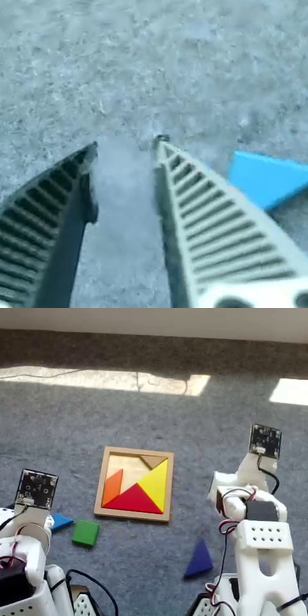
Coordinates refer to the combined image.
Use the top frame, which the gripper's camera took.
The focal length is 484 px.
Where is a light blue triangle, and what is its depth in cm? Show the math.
Position in the image: (276, 177)
Edge pixels: (271, 208), (280, 158)
Apparent span = sqrt((280 - 271)^2 + (208 - 158)^2) = 51 px
Real span ≈ 1.8 cm
Distance from the camera = focal length * real span / apparent span = 484 * 1.8 / 51 = 17.1 cm
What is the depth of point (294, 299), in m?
0.075
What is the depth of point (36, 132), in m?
0.228
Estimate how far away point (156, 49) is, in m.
0.216
